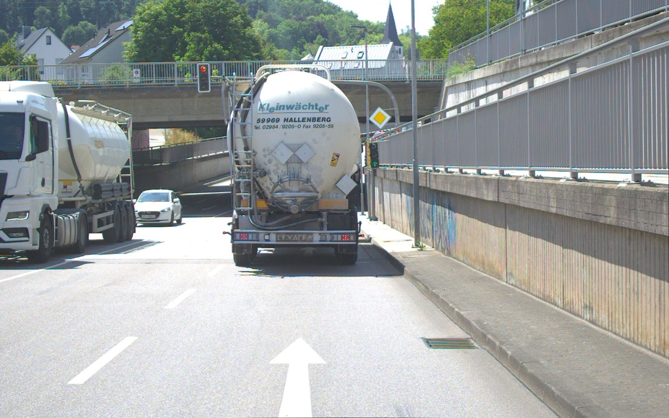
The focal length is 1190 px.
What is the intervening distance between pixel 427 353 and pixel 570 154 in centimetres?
339

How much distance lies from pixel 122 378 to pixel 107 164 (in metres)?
22.1

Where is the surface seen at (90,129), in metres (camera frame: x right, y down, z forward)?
(-6.06, -1.88, 29.94)

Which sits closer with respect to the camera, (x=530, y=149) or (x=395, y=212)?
(x=530, y=149)

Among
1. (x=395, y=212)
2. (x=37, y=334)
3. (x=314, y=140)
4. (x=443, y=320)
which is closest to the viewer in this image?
(x=37, y=334)

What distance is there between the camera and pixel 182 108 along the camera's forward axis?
205ft

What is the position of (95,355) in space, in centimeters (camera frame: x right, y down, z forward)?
(-220, 139, 1108)

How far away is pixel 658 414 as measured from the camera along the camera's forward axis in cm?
737

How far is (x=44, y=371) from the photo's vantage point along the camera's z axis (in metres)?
10.0

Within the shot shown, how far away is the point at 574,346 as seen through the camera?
34.0 feet

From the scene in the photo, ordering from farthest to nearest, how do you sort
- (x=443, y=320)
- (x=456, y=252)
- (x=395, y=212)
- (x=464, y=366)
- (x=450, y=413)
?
(x=395, y=212) > (x=456, y=252) > (x=443, y=320) > (x=464, y=366) > (x=450, y=413)

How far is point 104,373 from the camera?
9.97 meters

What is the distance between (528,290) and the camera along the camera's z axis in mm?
15776

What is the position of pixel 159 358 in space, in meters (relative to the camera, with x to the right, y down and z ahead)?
(-1.58, 1.40, 10.93)

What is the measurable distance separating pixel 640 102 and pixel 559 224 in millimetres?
3475

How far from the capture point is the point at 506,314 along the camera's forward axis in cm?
1328

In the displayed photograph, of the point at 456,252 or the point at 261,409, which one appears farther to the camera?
the point at 456,252

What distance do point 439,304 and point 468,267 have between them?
5082 mm

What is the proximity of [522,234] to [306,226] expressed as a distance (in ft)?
20.3

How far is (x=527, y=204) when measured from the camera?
1502 centimetres

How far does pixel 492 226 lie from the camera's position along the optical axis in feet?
62.4

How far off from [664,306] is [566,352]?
96 centimetres

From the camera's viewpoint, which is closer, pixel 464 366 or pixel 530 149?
pixel 464 366
